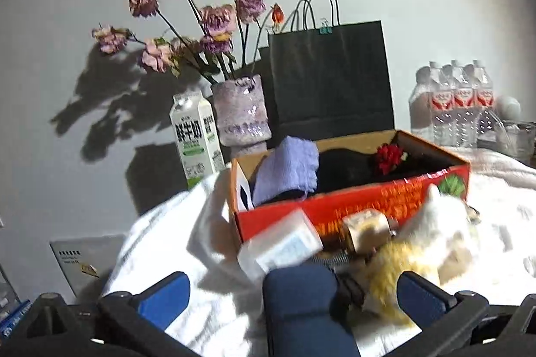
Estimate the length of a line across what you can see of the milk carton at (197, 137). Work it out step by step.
Real size ≈ 9.1 cm
Edges: (176, 143), (217, 133)
Size in pixels = √((217 - 176)² + (143 - 133)²) = 42 px
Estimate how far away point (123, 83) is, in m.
0.784
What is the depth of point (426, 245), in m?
0.266
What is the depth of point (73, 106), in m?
0.812
